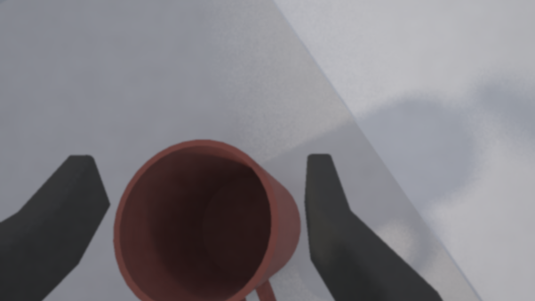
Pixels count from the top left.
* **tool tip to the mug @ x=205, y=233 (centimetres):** 15.3
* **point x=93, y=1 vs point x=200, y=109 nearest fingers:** point x=200, y=109
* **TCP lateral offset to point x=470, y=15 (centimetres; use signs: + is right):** 18.1
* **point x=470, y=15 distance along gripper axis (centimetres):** 19.1
